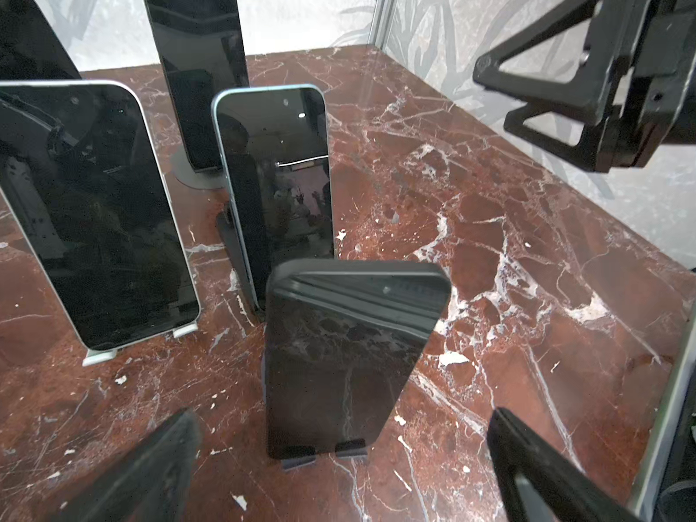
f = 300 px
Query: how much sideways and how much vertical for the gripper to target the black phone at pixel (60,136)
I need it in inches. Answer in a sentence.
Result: The in-plane displacement between the gripper axis and the black phone at pixel (60,136) amounts to 5.6 inches left and 2.9 inches up.
